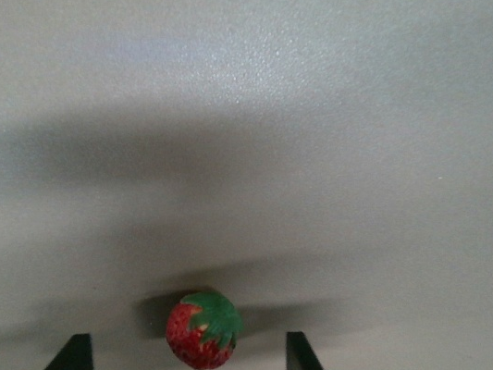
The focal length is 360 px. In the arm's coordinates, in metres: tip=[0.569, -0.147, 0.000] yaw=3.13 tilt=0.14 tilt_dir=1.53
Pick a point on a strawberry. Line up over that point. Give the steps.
Strawberry: at (203, 327)
Spot straight below the gripper: (189, 341)
Offset right in the picture ≈ 0.008 m
Offset up in the picture ≈ 0.018 m
Picture right, in the arm's axes = (cos(yaw), sin(yaw)) = (cos(3.13), sin(3.13)) = (-1.000, 0.012)
Picture up, in the arm's axes = (-sin(yaw), cos(yaw)) = (-0.012, -1.000)
Move = offset right · picture right + offset up · picture up = 0.008 · (-1.000, 0.012) + 0.018 · (-0.012, -1.000) = (-0.008, -0.018) m
New position = tip + move = (0.569, -0.147) + (-0.008, -0.018) = (0.561, -0.165) m
Distance to move = √((-0.008)² + (-0.018)²) = 0.01970 m
Already lined up (within 0.02 m)? 0.01970 < 0.02, so yes
